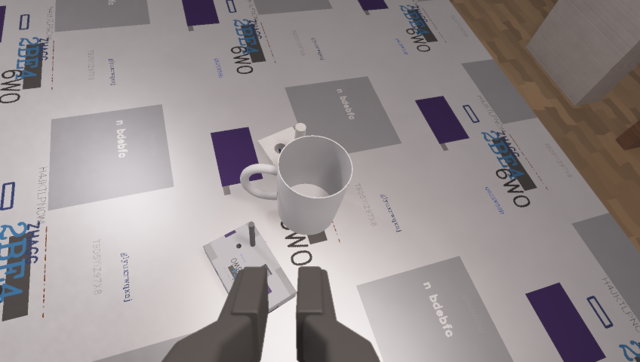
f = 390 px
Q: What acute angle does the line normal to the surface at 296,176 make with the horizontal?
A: 3 degrees
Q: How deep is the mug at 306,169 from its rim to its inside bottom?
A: 9.6 cm
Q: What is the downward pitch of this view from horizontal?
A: 57 degrees
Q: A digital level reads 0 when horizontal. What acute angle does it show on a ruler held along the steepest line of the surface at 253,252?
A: 0 degrees
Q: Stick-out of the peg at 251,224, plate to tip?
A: 5.2 cm
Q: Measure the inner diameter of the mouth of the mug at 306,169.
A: 7.7 cm
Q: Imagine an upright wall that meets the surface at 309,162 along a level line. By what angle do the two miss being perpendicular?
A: 88 degrees
